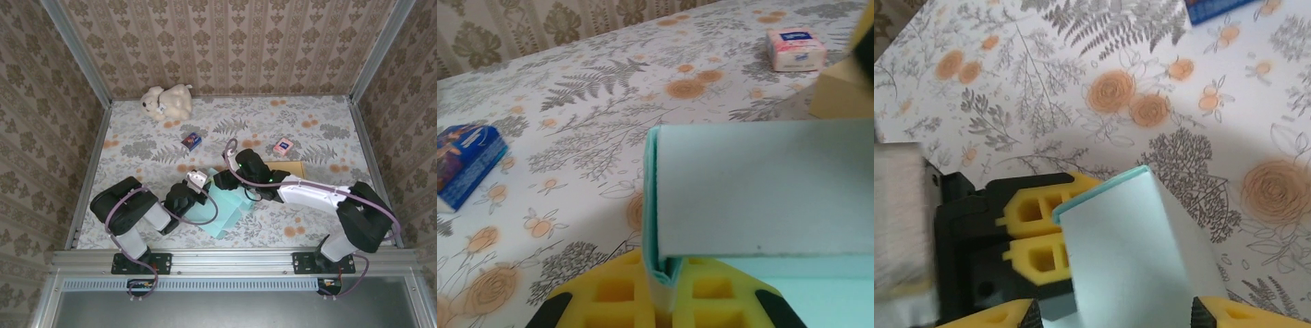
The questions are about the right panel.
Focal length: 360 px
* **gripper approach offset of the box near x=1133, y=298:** 0.017 m
